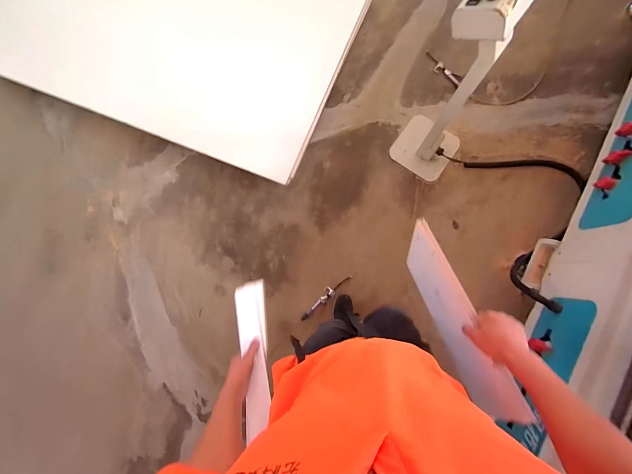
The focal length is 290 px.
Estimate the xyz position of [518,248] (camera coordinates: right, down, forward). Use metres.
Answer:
(1.069, 0.063, 1.505)

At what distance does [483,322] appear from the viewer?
0.58 metres

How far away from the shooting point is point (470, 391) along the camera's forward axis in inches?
29.36

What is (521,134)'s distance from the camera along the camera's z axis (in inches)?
60.70

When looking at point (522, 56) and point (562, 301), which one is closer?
point (562, 301)

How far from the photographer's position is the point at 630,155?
1.14m

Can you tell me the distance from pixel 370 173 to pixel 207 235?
947 mm

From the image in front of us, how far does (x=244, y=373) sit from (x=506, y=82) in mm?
1858

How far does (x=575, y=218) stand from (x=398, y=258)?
2.648 ft

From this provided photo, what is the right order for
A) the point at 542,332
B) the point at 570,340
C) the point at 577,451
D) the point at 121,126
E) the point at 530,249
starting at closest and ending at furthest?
1. the point at 577,451
2. the point at 570,340
3. the point at 542,332
4. the point at 530,249
5. the point at 121,126

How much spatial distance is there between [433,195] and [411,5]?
1076 mm

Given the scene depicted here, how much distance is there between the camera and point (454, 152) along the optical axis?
1.51 m

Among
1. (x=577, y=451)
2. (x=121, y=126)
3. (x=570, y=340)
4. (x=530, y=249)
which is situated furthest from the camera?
(x=121, y=126)

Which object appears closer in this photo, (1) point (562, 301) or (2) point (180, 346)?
(1) point (562, 301)

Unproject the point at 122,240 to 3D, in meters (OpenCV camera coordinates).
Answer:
(-1.060, 0.017, 1.568)

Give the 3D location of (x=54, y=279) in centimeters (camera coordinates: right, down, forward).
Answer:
(-144.2, 23.5, 157.9)

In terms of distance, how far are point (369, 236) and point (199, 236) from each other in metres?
0.93

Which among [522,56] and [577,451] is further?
[522,56]

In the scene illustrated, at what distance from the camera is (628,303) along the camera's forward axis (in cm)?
93.2

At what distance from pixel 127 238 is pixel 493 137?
209.0cm

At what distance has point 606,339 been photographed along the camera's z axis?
951mm

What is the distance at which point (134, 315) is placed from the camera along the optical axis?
1505 millimetres

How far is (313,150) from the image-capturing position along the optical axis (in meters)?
1.56
